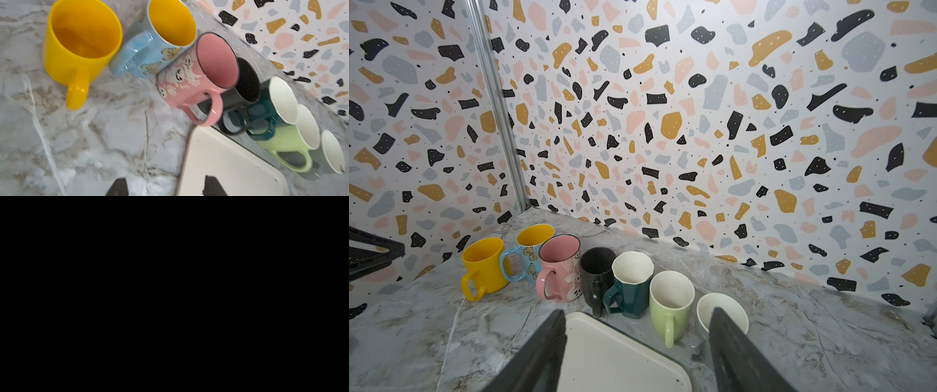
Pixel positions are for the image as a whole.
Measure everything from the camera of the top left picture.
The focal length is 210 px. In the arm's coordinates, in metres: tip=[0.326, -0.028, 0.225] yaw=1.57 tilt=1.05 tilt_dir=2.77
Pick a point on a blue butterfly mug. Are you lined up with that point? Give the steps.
Blue butterfly mug: pixel (157, 43)
Spot straight below the gripper: (70, 191)
Error right in the image ≈ 0.057 m
Error up in the image ≈ 0.162 m
Image right, in the arm's axes = (cos(yaw), sin(yaw)) = (cos(1.57), sin(1.57)) = (0.001, 1.000)
Image up, in the arm's axes = (-sin(yaw), cos(yaw)) = (-1.000, 0.001)
Move = error right · image right + error up · image up = 0.057 · (0.001, 1.000) + 0.162 · (-1.000, 0.001) = (-0.162, 0.057) m
Goal = tip + move = (0.326, -0.028) + (-0.162, 0.057) = (0.164, 0.029) m
Length of the move = √((-0.162)² + 0.057²) = 0.172 m
Lined up (within 0.02 m)? 0.172 ≥ 0.02, so no
